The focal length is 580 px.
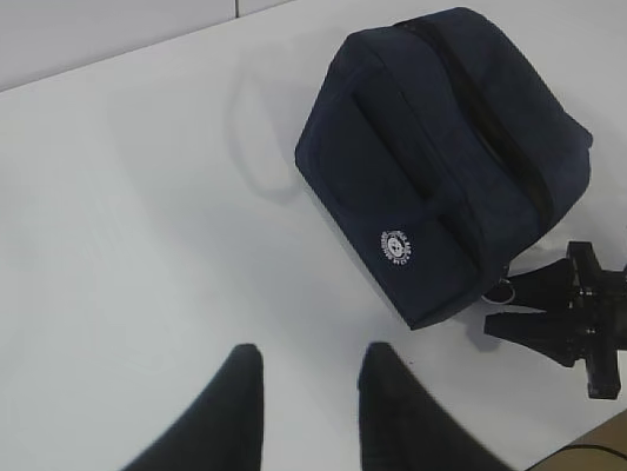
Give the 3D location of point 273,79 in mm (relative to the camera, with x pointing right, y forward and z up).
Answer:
(-46, 666, 180)

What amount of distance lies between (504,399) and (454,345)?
0.208ft

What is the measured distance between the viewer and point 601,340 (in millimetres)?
415

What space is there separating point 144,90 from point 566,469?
1078mm

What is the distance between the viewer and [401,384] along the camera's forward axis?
0.098 m

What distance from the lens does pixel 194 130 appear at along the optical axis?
0.628 metres

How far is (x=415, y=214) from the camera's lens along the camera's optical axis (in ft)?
1.498

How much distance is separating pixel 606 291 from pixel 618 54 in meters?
0.432

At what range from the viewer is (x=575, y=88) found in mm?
697

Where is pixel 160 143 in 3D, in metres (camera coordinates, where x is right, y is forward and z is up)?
(-0.164, 0.618, 0.099)

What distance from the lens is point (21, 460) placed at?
1.571ft

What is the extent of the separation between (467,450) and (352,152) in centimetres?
41.9

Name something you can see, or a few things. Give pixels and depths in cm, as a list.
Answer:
- counter [102, 229]: 57.0 cm
- whole lunch bag [444, 159]: 42.4 cm

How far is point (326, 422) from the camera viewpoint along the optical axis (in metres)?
0.514

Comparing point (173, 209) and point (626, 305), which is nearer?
point (626, 305)

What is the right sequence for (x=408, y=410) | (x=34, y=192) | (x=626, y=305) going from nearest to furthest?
(x=408, y=410) < (x=626, y=305) < (x=34, y=192)

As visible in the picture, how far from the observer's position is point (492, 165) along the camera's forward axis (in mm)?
431

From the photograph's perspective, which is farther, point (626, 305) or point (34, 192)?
point (34, 192)
